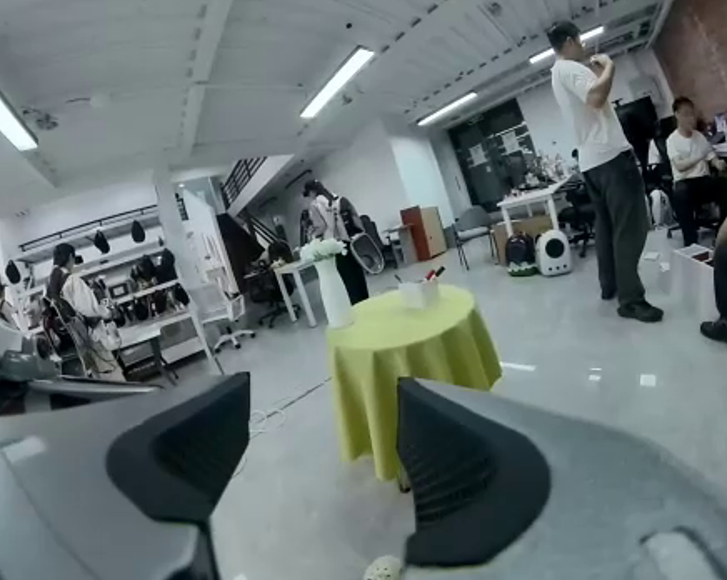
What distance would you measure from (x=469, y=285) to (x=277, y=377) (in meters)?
2.127

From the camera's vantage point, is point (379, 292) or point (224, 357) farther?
point (379, 292)

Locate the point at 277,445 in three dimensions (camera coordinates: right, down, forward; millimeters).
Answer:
(-421, 833, 1185)

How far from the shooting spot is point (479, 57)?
9.154 ft

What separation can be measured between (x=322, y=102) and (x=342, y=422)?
116.92 inches

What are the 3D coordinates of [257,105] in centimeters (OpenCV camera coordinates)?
(-127.4, -232.3, 248.7)

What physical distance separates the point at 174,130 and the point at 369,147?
3.420 metres

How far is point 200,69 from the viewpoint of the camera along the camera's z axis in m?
1.382

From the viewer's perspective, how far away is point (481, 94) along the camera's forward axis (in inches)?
143.01

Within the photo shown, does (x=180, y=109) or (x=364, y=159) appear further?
(x=364, y=159)

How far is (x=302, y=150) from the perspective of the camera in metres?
3.872

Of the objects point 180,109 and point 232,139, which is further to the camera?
point 232,139

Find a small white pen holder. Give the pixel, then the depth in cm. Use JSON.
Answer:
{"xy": [419, 294], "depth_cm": 79.9}

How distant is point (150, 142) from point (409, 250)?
432.5cm

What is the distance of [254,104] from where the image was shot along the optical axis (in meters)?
2.418

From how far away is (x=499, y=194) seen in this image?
184.36 inches

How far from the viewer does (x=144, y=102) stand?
151.5cm

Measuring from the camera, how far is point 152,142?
219.6 centimetres
